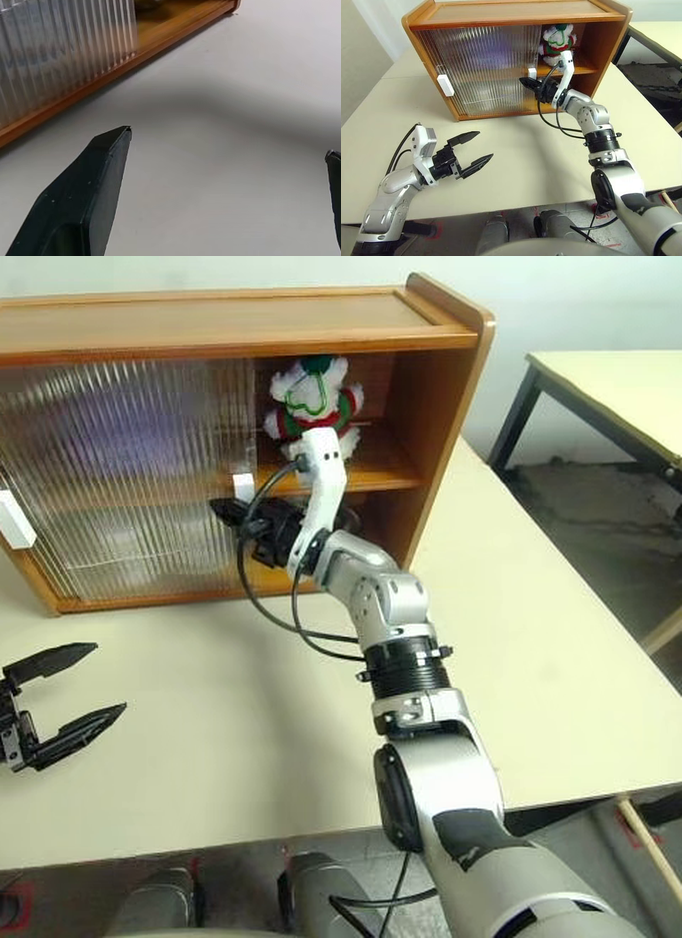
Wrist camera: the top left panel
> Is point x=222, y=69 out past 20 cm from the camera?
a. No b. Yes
b
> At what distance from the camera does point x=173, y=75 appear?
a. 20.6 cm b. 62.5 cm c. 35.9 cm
c
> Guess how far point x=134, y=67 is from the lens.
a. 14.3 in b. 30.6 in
a
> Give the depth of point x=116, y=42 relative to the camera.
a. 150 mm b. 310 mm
b
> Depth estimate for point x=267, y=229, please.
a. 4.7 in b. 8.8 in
b
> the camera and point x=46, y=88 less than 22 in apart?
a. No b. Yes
b
